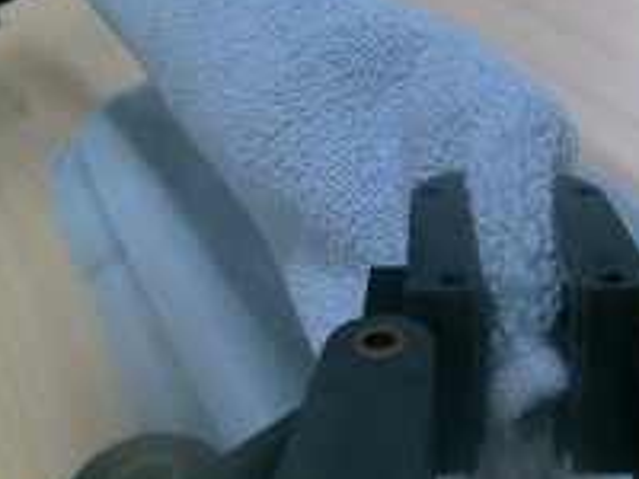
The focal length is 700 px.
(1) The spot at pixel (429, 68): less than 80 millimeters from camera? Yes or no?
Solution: No.
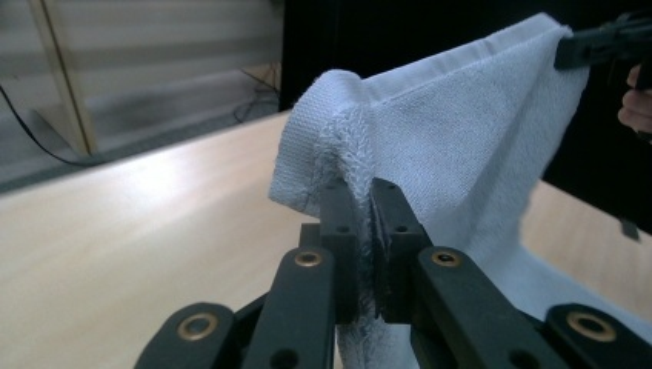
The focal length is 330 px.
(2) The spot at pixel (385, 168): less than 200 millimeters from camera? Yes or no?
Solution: Yes.
